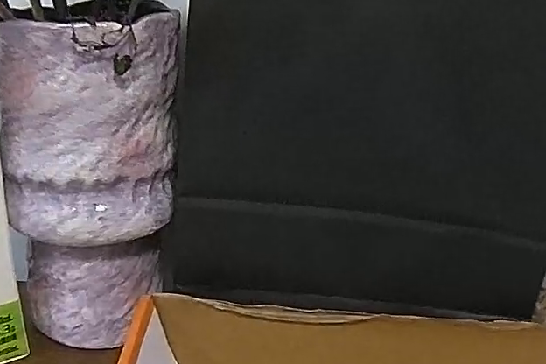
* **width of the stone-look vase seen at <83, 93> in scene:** 4.3 in
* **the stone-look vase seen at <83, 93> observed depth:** 14.4 in
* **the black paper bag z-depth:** 14.7 in
